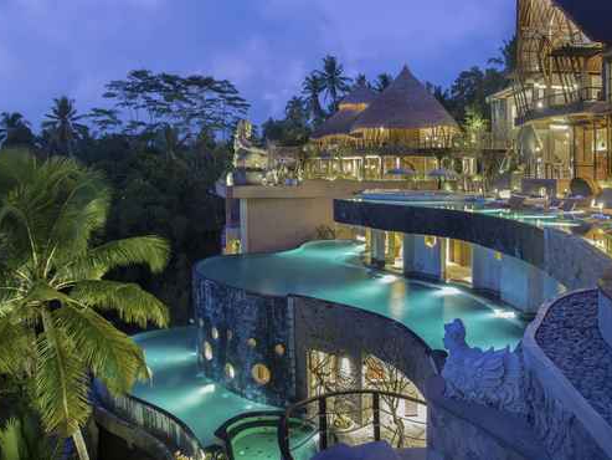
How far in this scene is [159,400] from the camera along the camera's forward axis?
1750cm

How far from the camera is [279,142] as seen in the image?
175ft

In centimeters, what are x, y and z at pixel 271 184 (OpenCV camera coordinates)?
(-153, -200, 2994)

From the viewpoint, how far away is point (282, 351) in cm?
1671

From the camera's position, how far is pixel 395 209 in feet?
64.1

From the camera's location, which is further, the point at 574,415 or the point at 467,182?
the point at 467,182

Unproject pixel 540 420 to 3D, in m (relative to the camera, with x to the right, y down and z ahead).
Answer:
(1.96, 1.60, 5.55)

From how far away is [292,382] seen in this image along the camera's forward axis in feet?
54.4

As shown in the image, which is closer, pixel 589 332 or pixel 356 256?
pixel 589 332

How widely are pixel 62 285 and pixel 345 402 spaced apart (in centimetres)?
684

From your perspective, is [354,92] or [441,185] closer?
[441,185]

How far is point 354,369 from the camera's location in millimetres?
15205

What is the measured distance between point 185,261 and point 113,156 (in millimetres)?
12890

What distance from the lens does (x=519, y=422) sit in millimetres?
5855

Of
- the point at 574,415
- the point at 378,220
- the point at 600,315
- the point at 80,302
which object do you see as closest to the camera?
the point at 574,415

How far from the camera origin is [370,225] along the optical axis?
20.6 meters

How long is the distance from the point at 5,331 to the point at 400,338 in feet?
22.6

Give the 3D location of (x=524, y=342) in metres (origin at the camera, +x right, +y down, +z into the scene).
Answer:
(2.02, 1.04, 6.12)

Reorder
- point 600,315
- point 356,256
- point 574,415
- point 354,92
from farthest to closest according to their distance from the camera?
point 354,92 > point 356,256 > point 600,315 > point 574,415

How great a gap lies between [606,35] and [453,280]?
11558 millimetres

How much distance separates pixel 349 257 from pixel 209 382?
7.54 m

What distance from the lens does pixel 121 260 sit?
12.6 m

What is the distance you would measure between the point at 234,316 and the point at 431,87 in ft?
156
